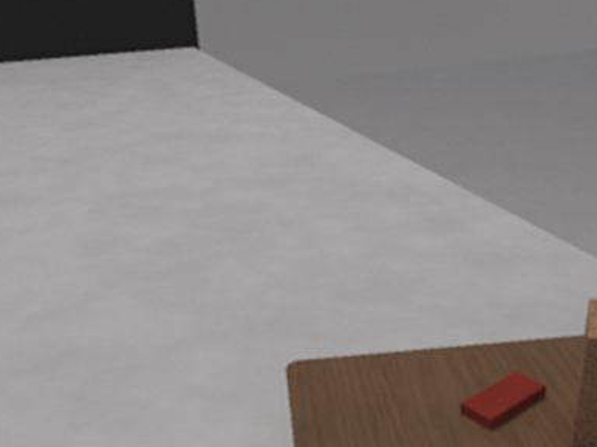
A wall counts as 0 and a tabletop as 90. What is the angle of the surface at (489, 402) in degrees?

90

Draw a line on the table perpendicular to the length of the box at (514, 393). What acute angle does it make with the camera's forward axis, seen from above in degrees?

37

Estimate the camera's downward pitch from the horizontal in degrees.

21

